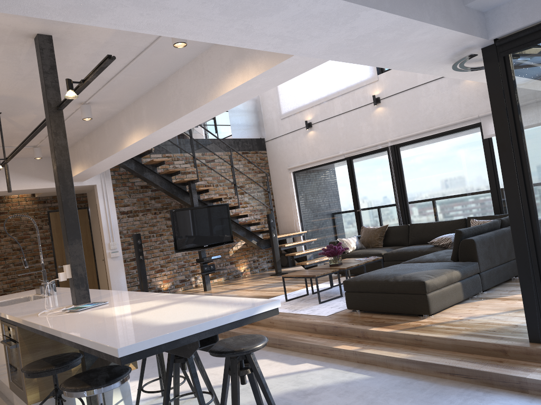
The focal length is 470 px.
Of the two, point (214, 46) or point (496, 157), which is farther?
point (496, 157)

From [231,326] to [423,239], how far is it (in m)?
5.66

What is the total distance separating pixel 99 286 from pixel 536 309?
8512mm

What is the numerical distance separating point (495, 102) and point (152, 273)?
22.4ft

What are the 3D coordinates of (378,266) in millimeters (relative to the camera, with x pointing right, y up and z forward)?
(1622, -860, 7067)

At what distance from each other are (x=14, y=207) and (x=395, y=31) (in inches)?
331

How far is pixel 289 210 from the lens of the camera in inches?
405

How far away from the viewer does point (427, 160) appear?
7.70 metres

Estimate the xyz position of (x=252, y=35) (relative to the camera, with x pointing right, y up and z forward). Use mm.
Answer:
(-91, 896, 2399)

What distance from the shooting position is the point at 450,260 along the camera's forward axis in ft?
16.9

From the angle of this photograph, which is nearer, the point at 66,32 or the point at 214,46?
the point at 66,32

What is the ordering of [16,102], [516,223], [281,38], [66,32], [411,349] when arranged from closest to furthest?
[281,38]
[516,223]
[66,32]
[411,349]
[16,102]

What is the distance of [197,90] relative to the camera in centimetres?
431

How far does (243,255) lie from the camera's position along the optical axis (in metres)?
9.94

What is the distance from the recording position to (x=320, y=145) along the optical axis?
369 inches

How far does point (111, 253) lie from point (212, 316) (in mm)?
6518

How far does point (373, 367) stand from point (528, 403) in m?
1.23

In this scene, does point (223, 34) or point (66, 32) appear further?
point (66, 32)

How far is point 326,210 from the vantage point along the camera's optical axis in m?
9.53

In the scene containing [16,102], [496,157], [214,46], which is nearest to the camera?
[214,46]

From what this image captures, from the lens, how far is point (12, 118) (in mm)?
5291

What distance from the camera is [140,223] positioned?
8569mm

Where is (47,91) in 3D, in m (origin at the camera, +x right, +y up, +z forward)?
(-1.59, 0.84, 3.34)
